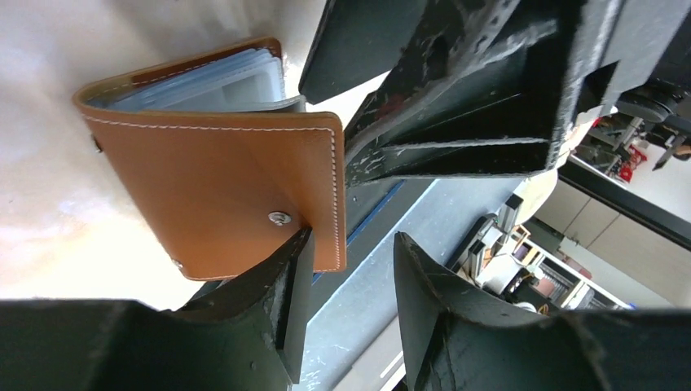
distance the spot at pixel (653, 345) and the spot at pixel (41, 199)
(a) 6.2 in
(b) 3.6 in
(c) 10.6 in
(a) 6.2 in
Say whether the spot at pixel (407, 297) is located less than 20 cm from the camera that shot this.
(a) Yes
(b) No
(a) Yes
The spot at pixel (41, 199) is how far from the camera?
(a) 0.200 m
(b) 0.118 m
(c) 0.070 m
(b) 0.118 m
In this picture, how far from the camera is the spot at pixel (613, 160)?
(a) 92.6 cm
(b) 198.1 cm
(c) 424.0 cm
(c) 424.0 cm
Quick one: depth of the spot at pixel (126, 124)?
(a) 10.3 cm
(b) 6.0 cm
(a) 10.3 cm
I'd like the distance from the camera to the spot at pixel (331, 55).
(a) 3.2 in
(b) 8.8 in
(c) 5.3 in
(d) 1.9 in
(c) 5.3 in
